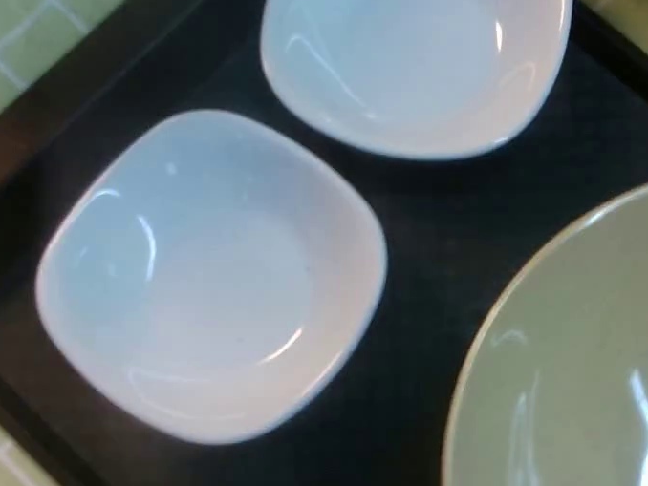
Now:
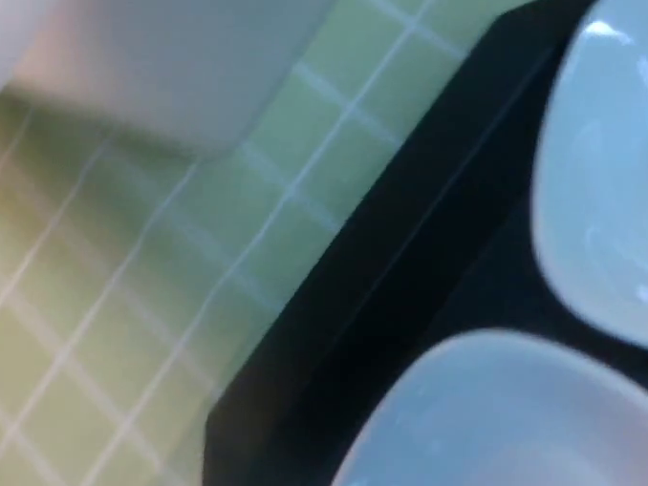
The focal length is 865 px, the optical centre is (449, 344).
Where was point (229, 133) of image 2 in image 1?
out of view
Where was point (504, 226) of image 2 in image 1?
[238, 51]
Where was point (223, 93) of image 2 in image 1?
out of view
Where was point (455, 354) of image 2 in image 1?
[192, 122]
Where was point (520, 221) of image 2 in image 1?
[251, 49]
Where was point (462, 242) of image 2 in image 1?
[203, 54]
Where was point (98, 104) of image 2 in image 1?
out of view
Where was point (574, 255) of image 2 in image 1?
[291, 71]
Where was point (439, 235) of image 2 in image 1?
[185, 41]
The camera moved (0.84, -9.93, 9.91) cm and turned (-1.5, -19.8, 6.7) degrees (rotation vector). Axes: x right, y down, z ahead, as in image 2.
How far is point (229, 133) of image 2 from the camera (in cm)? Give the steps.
Match in image 1: out of view, so can't triangulate
Depth ≈ 35.4 cm
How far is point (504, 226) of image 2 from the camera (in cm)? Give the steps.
Match in image 1: (238, 51)
Lens distortion: small
Without the rotation = (238, 51) rotated by (1.5, 19.8, -6.7) degrees = (507, 43)
Disparity in y = 43 − 226 = -183 px
Pixels from centre = 43 − 344 = -301 px
Depth = (focal length × move down − pixels from centre × move ahead) ÷ disparity = (865 × (-9.93) − (-301) × 9.91) ÷ (-183) = (-8589.45 − (-2982.91)) ÷ (-183) = -5606.54 ÷ (-183) = 30.6 cm
